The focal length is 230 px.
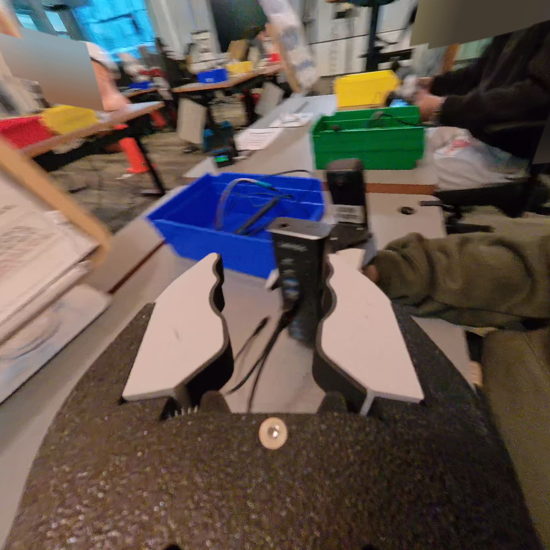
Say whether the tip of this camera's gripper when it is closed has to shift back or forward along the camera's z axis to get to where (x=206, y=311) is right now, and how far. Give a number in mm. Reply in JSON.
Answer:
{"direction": "back", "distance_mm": 58}

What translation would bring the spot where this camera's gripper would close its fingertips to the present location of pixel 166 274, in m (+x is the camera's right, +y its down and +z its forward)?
(-0.222, 0.009, 0.329)

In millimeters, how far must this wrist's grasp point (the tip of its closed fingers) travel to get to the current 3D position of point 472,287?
293

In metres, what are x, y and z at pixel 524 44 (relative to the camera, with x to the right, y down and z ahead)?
(0.685, -0.634, 0.634)

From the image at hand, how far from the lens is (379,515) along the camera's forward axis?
0.039m

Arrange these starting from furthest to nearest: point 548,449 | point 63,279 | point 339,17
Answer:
point 339,17
point 63,279
point 548,449

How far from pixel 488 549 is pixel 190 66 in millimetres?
5368

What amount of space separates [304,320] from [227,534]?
8.57 inches

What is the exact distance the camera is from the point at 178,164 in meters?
3.075

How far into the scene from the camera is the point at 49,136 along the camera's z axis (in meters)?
1.333

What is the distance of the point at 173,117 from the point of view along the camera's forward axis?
4443 mm

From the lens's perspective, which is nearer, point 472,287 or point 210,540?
point 210,540

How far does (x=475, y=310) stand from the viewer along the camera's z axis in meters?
0.304

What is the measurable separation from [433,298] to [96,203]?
3220 millimetres

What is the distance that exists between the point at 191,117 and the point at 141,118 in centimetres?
139.7

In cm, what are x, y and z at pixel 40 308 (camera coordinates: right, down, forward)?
(-30.8, 4.3, 30.3)

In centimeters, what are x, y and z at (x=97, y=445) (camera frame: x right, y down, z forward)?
(-3.9, 3.7, 5.0)

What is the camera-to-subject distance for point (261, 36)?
11.741 ft

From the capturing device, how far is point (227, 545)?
3.6cm

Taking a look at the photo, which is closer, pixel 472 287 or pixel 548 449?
pixel 548 449

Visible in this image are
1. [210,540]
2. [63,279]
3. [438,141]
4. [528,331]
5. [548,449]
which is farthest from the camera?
[438,141]

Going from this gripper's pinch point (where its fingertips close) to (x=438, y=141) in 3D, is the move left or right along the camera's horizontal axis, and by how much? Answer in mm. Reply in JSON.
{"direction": "right", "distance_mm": 616}

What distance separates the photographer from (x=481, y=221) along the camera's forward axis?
1.395 meters

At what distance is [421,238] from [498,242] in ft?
0.320

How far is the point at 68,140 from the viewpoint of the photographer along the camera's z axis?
51.93 inches

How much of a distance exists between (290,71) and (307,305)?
3.393ft

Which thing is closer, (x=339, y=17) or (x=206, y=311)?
(x=206, y=311)
